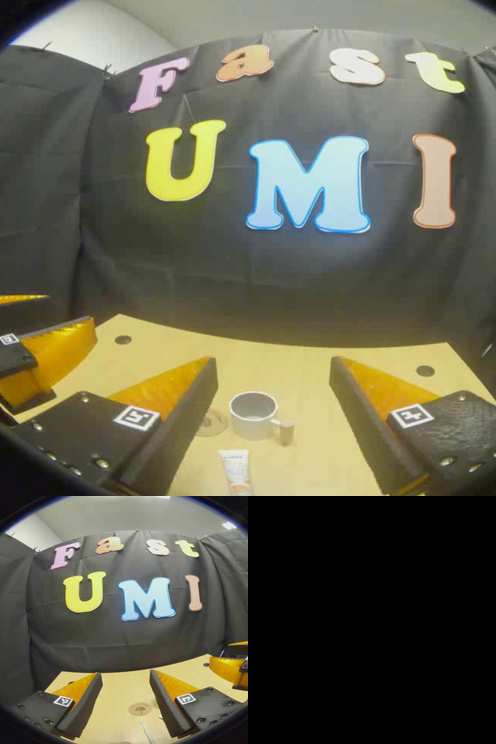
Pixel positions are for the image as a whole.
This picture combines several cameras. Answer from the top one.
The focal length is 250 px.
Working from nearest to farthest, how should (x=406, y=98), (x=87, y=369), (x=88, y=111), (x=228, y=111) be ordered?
(x=87, y=369) < (x=406, y=98) < (x=228, y=111) < (x=88, y=111)

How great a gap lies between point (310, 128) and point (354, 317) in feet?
2.106

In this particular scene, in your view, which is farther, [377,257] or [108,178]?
[108,178]

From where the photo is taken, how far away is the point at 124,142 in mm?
891

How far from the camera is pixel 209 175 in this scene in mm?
769

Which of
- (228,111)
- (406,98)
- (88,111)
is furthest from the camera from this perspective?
(88,111)

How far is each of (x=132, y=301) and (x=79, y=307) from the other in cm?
40.0

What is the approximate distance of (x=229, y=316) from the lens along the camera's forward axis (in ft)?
2.568

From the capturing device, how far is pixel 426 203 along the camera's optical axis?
55.1 cm

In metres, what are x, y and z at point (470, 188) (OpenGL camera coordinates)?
(0.641, 0.216, -0.505)

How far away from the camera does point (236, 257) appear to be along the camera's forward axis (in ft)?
2.514

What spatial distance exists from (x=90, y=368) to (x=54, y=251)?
671 millimetres

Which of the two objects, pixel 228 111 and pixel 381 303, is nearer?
pixel 381 303

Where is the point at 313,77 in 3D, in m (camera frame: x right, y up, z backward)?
(0.199, 0.645, -0.632)

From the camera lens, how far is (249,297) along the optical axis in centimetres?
75.4

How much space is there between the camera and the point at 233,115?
73.2 cm

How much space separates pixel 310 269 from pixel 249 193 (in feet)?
1.022

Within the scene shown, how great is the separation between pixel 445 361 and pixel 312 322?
43.0 cm

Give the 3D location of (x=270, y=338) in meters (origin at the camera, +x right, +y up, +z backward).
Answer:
(0.067, -0.319, -0.735)

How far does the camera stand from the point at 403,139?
55.8 centimetres

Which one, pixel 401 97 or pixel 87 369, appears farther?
pixel 401 97

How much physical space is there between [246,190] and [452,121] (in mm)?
724

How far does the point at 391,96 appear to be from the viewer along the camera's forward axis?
0.552 m
